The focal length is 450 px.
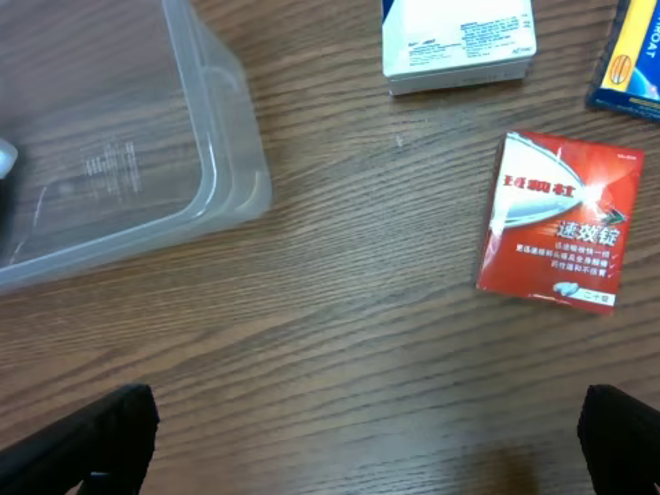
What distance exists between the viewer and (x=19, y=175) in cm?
34.2

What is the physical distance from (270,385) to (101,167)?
19.4 centimetres

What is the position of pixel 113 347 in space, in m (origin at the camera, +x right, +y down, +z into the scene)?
(-0.151, 0.070, 0.324)

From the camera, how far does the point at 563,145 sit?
0.741ft

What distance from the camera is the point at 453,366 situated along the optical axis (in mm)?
269

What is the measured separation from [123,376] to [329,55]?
0.260m

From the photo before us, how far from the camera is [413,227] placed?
0.898 feet

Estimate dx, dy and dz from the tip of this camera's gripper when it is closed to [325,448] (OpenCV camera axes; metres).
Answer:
(-0.009, 0.095, 0.193)

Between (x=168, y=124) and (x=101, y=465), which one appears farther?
(x=168, y=124)

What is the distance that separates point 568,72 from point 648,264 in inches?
4.77

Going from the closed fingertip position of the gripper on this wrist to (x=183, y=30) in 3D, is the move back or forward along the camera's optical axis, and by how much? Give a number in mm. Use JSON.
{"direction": "forward", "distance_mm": 109}

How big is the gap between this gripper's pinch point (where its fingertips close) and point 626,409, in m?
0.050

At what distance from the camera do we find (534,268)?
0.231 metres

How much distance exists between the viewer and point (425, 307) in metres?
0.272

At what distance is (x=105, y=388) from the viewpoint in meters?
0.326

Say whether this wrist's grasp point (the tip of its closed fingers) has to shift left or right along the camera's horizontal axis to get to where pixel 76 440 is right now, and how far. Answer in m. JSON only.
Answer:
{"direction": "left", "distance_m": 0.047}

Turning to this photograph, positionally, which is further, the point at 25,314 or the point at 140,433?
the point at 25,314

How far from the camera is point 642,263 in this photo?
24.3cm

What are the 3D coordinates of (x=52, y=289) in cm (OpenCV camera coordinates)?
(-19.9, 3.0, 33.4)

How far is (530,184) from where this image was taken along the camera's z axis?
0.230m

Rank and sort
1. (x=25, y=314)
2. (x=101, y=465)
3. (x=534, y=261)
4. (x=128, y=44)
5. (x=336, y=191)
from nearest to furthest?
(x=101, y=465), (x=534, y=261), (x=336, y=191), (x=128, y=44), (x=25, y=314)

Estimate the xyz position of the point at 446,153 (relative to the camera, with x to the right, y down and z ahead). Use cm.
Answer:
(7.2, -5.8, 26.9)

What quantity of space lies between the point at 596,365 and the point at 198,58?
0.268 meters

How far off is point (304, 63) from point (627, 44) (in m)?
0.185

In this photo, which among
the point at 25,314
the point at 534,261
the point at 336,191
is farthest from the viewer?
the point at 25,314

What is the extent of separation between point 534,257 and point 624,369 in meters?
0.091

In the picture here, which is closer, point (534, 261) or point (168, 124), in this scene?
point (534, 261)
